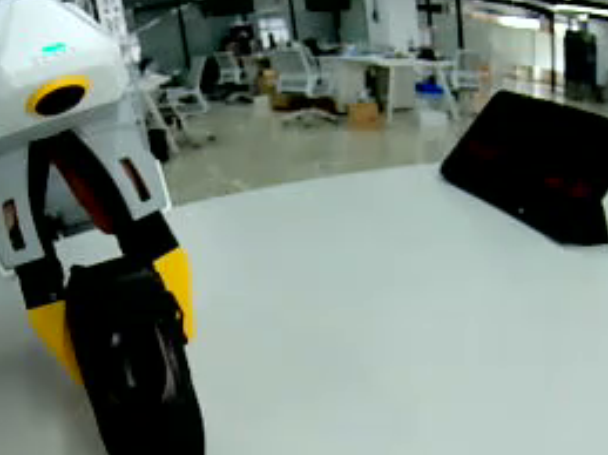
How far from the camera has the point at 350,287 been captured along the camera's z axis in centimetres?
34.8

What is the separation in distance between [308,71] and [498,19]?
248.5cm

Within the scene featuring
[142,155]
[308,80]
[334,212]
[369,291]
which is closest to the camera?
[142,155]

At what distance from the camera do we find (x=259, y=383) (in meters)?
0.25

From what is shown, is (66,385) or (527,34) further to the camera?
(527,34)

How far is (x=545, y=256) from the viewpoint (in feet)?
1.29

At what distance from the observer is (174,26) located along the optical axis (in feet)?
17.41

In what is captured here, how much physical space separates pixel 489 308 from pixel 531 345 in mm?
46

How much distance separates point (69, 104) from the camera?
0.19 metres

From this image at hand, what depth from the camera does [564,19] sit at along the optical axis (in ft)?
16.61

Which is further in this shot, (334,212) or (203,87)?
(203,87)

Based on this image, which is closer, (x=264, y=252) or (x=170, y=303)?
(x=170, y=303)

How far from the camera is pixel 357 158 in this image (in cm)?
346.8

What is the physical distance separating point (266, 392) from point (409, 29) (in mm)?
5899

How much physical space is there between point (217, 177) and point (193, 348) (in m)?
3.03

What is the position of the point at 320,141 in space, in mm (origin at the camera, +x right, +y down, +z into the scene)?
(143, -683, 3918)

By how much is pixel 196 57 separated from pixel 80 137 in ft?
18.48

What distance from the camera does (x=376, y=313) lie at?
1.036ft

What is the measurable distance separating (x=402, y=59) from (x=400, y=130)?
923 mm

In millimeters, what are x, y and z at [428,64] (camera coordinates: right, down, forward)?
(1279, -1691, 4771)

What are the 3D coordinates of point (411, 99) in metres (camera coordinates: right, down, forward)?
(1.071, -1.286, 4.727)

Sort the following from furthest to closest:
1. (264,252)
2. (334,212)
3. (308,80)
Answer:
(308,80) → (334,212) → (264,252)

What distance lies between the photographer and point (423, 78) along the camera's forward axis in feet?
15.93
